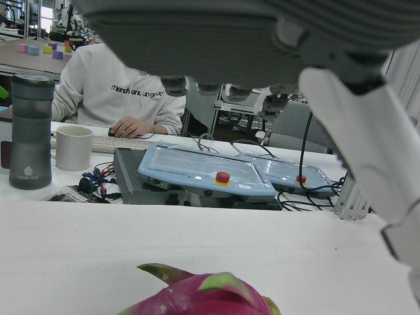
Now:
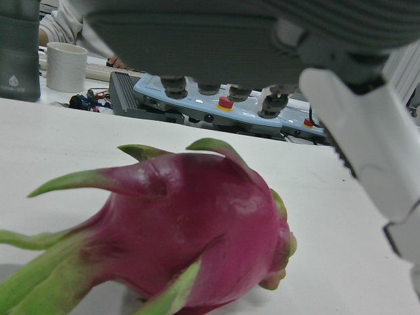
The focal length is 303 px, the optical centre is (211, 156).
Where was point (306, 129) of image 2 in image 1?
[299, 186]
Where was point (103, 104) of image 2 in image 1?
[109, 180]
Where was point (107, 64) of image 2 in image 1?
[109, 134]
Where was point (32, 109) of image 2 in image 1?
[51, 210]
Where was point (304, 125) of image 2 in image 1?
[297, 182]
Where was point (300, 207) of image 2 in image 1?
[297, 287]
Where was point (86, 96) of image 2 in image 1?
[93, 173]
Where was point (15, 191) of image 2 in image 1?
[48, 306]
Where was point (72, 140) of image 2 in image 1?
[90, 240]
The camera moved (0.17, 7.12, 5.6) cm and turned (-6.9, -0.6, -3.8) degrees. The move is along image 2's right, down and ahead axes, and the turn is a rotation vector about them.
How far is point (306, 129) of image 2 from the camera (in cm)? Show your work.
In image 1: (299, 186)
Lens distortion: small
With the camera's turn undone = (299, 186) rotated by (6.9, 0.6, 3.8) degrees = (301, 155)
Parallax in y = 155 - 129 = 26 px
Pixels from centre = 155 - 156 = -1 px
Depth = (focal length * move down - pixels from centre * move ahead) / parallax = (303 * 7.12 - (-1) * 5.6) / 26 = (2157.36 - (-5.6)) / 26 = 2162.96 / 26 = 83.2 cm
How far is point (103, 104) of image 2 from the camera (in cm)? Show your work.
In image 1: (109, 180)
Lens distortion: small
With the camera's turn undone = (109, 180) rotated by (6.9, 0.6, 3.8) degrees = (112, 137)
Parallax in y = 137 - 104 = 33 px
Pixels from centre = 137 - 156 = -19 px
Depth = (focal length * move down - pixels from centre * move ahead) / parallax = (303 * 7.12 - (-19) * 5.6) / 33 = (2157.36 - (-106.4)) / 33 = 2263.76 / 33 = 68.6 cm
